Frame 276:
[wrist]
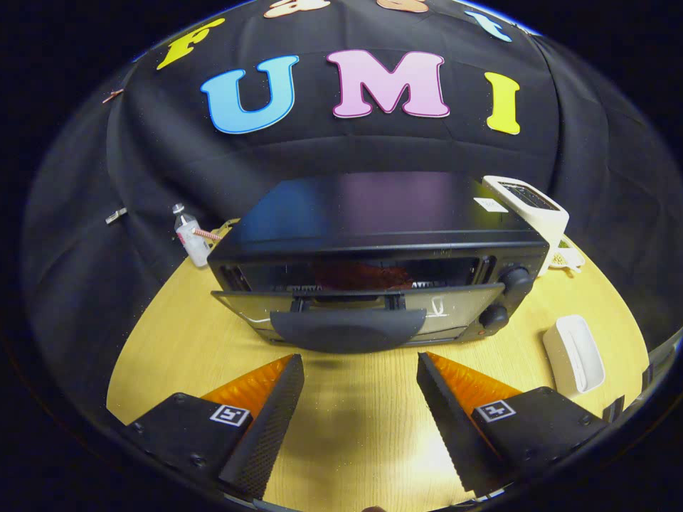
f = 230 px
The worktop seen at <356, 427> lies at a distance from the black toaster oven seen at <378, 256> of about 22.2 centimeters.
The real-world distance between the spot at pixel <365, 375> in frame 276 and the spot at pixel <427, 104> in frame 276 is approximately 83.0 centimeters.
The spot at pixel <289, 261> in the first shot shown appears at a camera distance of 18.5 centimeters.
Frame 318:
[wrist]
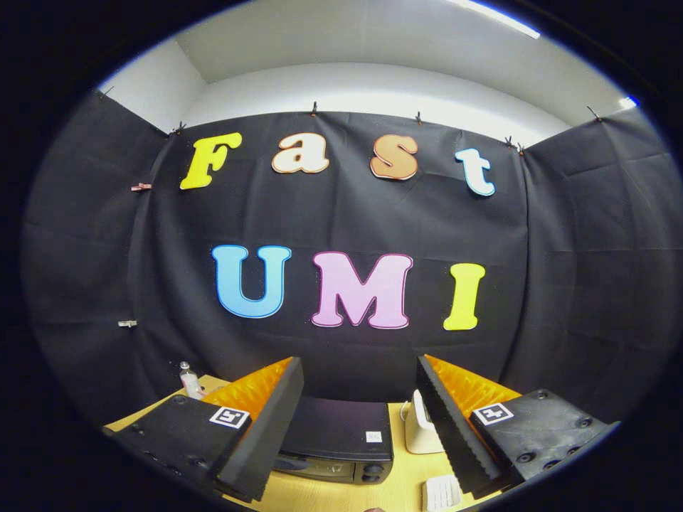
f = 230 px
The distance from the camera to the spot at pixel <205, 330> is 84.3 centimeters.
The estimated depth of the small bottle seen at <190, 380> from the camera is 52.0 centimeters.
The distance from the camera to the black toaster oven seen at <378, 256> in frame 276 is 17.3 centimeters.
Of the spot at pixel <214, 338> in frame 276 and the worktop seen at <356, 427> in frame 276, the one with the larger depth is the spot at pixel <214, 338> in frame 276.
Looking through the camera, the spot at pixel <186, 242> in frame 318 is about 89.2 centimeters away.
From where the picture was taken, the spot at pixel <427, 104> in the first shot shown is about 55.6 centimeters away.
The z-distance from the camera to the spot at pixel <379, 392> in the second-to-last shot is 22.8 centimeters.
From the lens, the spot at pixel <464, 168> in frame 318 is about 91.1 centimeters away.
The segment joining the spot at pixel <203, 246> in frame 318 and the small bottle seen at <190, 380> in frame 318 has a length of 62.8 centimeters.
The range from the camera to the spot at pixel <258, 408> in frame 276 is 8.0 centimeters.
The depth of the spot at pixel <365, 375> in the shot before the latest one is 25.1 centimeters.
